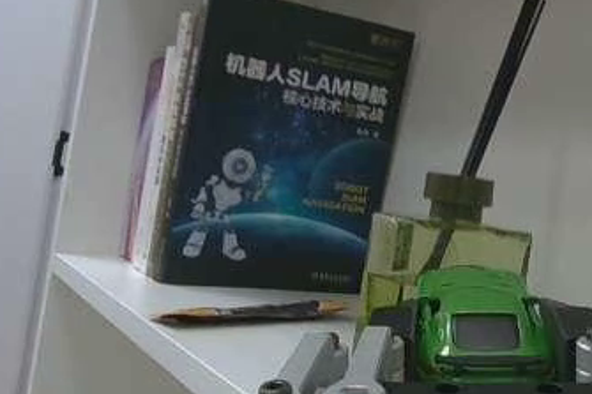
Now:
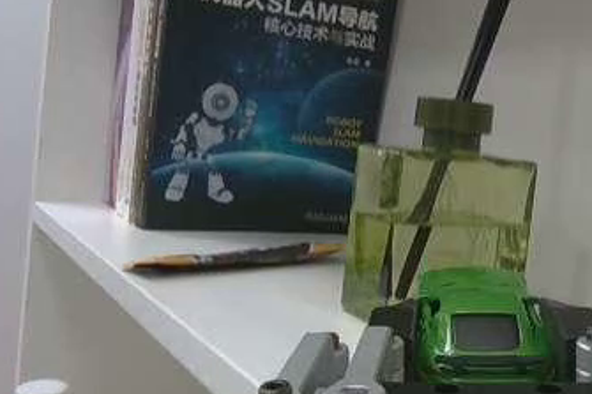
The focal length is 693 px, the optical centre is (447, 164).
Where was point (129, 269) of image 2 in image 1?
[156, 319]
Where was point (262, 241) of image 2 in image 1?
[273, 297]
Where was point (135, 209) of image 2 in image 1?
[153, 264]
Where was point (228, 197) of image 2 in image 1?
[242, 254]
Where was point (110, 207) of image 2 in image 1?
[127, 261]
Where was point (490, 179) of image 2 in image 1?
[489, 247]
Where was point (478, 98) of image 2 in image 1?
[480, 174]
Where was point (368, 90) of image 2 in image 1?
[376, 159]
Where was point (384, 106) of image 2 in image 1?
[390, 175]
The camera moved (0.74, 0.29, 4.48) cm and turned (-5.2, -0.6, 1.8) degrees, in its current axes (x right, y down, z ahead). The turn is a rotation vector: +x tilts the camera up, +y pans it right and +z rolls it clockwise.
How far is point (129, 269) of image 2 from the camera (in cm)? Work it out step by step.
In image 1: (156, 319)
Lens distortion: small
Corrected for the turn = (156, 319) rotated by (5.2, 0.6, -1.8) degrees = (173, 262)
Shift in x = 173 − 129 = 44 px
Pixels from centre = 173 − 447 = -274 px
Depth = (focal length × move right − pixels from centre × move ahead) ÷ shift = (693 × 0.74 − (-274) × 4.48) ÷ 44 = (512.82 − (-1227.52)) ÷ 44 = 1740.34 ÷ 44 = 39.6 cm
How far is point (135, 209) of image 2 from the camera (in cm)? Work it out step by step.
In image 1: (153, 264)
Lens distortion: small
Corrected for the turn = (153, 264) rotated by (5.2, 0.6, -1.8) degrees = (167, 209)
Shift in x = 167 − 135 = 32 px
Pixels from centre = 167 − 447 = -280 px
Depth = (focal length × move right − pixels from centre × move ahead) ÷ shift = (693 × 0.74 − (-280) × 4.48) ÷ 32 = (512.82 − (-1254.4)) ÷ 32 = 1767.22 ÷ 32 = 55.2 cm
